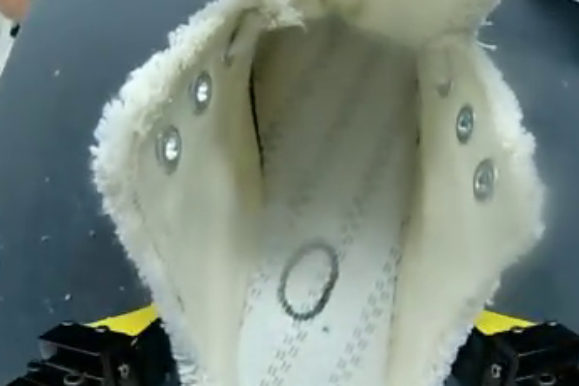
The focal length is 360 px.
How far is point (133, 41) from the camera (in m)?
0.179
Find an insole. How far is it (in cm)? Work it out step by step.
Position in the image: (333, 86)
Edge pixels: (260, 235), (400, 243)
Size in the image = √((400 − 260)² + (243 − 235)²) = 140 px
Real size ≈ 6.1 cm
Distance from the camera = focal length × real size / size in the image = 360 × 6.1 / 140 = 15.7 cm
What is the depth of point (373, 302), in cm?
14.2
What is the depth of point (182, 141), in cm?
7.9
